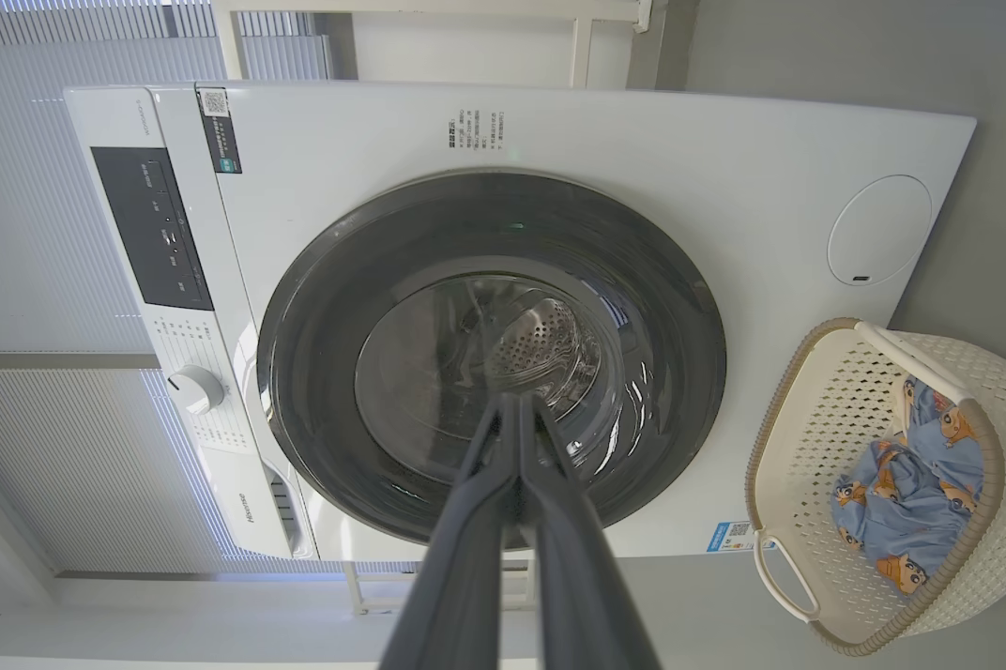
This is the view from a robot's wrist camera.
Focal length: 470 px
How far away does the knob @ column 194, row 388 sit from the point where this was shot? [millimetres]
475 mm
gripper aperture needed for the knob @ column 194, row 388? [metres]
0.052 m
